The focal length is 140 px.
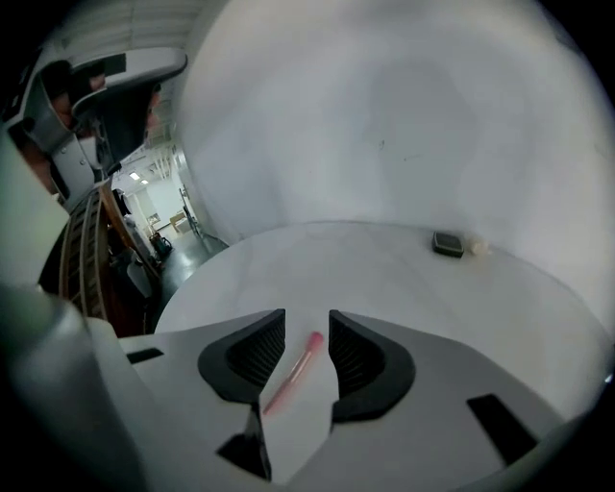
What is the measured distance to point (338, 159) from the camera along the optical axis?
369mm

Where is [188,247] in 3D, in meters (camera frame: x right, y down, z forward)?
(-2.342, 0.105, 2.411)

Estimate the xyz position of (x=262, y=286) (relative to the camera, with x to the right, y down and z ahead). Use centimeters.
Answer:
(-8.5, 8.6, 26.6)

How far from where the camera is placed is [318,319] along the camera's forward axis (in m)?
0.193

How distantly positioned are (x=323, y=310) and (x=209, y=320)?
20.8cm

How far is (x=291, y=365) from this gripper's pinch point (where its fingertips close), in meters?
0.106

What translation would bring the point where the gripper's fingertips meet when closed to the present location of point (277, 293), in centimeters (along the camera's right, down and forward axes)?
(-4.6, 3.8, 14.1)

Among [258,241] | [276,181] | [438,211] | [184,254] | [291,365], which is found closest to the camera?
[291,365]

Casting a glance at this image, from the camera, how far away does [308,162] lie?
437mm

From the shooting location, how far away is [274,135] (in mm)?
462

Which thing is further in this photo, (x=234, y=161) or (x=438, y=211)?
(x=234, y=161)

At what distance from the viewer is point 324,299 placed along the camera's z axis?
8.65 inches

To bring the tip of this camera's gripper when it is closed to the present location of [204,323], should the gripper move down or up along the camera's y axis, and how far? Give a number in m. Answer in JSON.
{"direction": "down", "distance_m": 0.096}

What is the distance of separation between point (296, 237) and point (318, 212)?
0.569ft

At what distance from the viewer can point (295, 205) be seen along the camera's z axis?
583 millimetres

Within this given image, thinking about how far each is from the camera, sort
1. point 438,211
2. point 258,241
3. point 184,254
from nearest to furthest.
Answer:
point 438,211, point 258,241, point 184,254

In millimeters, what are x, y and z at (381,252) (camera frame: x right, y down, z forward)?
(152, 21, 277)

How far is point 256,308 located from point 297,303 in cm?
7.2

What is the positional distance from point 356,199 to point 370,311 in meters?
0.312

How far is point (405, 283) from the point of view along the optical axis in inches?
8.06

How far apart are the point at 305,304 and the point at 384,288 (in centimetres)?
12.9

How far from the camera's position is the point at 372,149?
0.972 ft

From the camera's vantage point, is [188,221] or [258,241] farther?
[188,221]

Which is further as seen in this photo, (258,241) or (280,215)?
(280,215)

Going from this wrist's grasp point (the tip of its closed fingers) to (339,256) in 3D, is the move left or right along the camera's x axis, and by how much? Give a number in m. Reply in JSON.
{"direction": "right", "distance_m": 0.075}

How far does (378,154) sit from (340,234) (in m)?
0.219

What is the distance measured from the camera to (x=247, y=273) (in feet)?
1.004
